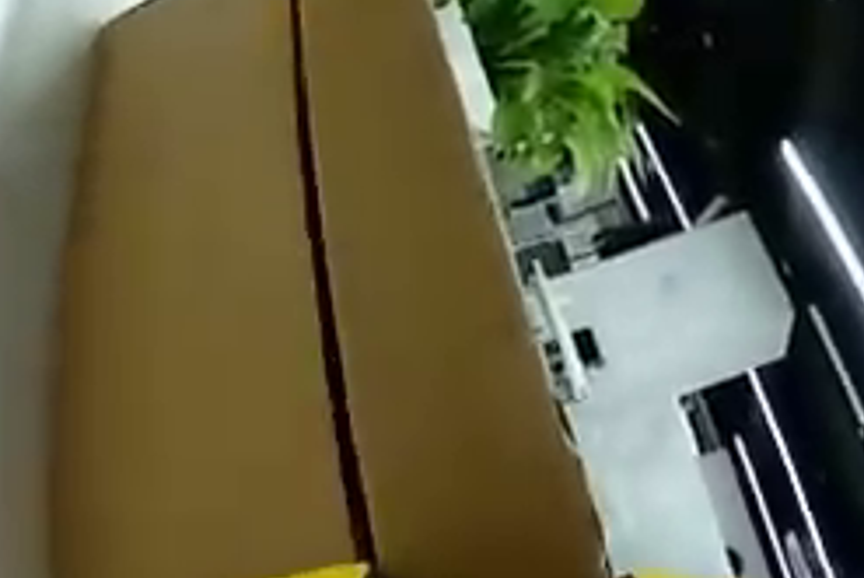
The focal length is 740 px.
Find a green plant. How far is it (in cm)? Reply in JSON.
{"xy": [550, 12], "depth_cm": 79.4}
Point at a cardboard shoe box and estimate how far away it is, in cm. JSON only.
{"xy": [302, 387], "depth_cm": 15.2}
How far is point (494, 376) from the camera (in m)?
0.14
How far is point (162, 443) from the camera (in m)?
0.16
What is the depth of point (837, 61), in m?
3.40
